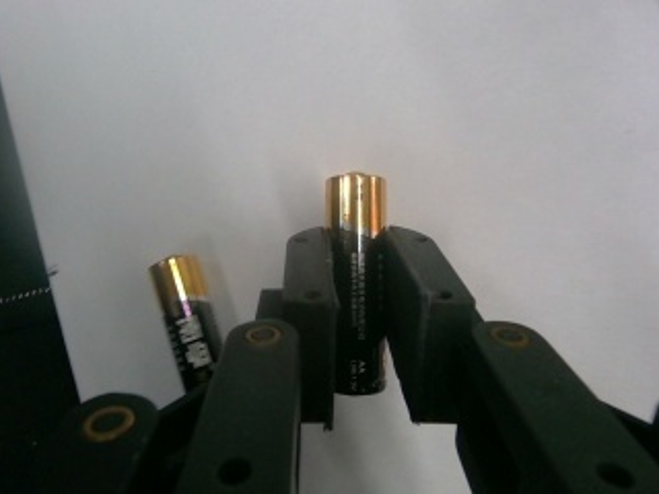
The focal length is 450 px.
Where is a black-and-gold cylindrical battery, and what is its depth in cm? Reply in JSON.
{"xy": [355, 190], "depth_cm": 10.4}
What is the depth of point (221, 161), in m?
0.143
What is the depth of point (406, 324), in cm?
8.3
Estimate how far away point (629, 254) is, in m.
0.134
